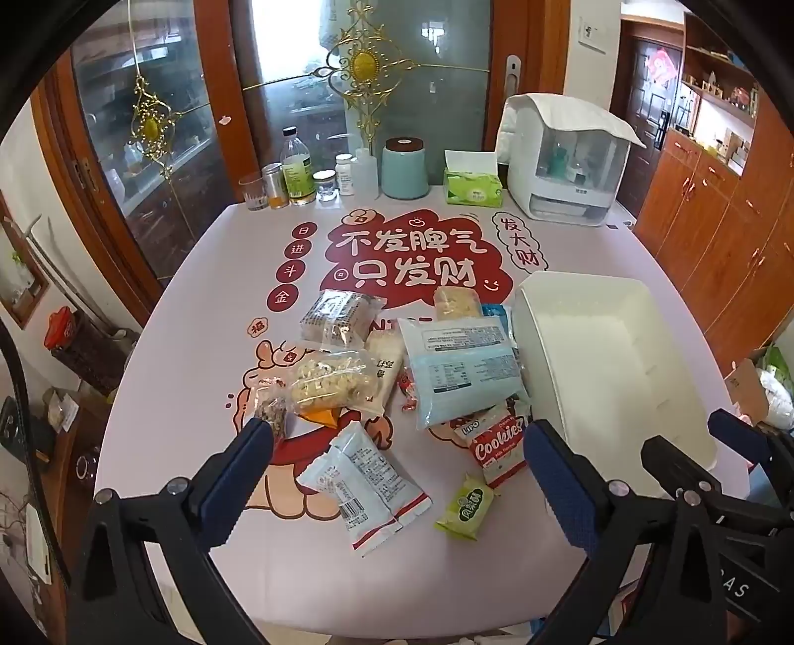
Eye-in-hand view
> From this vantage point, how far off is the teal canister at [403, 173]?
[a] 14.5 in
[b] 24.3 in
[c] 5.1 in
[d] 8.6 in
[b] 24.3 in
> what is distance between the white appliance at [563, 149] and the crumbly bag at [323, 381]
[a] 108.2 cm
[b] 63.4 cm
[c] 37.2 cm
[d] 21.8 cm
[b] 63.4 cm
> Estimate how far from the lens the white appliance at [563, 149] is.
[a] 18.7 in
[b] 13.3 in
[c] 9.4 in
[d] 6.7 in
[a] 18.7 in
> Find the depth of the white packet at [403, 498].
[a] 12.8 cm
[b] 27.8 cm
[b] 27.8 cm
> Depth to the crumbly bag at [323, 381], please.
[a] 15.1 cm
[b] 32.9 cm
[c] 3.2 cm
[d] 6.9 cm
[b] 32.9 cm
